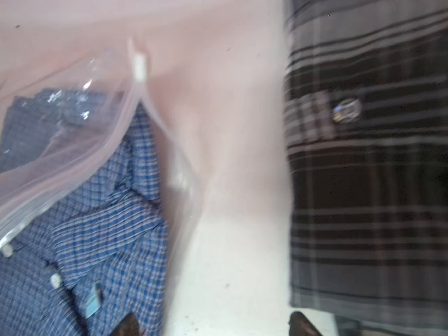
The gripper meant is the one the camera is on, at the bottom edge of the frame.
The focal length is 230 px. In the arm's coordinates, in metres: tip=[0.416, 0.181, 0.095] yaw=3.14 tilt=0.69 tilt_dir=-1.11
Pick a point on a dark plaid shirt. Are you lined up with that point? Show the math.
Dark plaid shirt: at (409, 211)
Going straight down, the gripper lands at: (254, 285)
Gap right in the picture ≈ 0.091 m
Gap up in the picture ≈ 0.048 m
Picture right, in the arm's axes = (cos(yaw), sin(yaw)) = (cos(3.14), sin(3.14)) = (-1.000, 0.002)
Picture up, in the arm's axes = (-sin(yaw), cos(yaw)) = (-0.002, -1.000)
Move = gap right · picture right + gap up · picture up = 0.091 · (-1.000, 0.002) + 0.048 · (-0.002, -1.000) = (-0.091, -0.048) m
New position = tip + move = (0.416, 0.181) + (-0.091, -0.048) = (0.325, 0.133) m
Distance to move = √((-0.091)² + (-0.048)²) = 0.103 m
Lined up (within 0.02 m)? 0.103 ≥ 0.02, so no
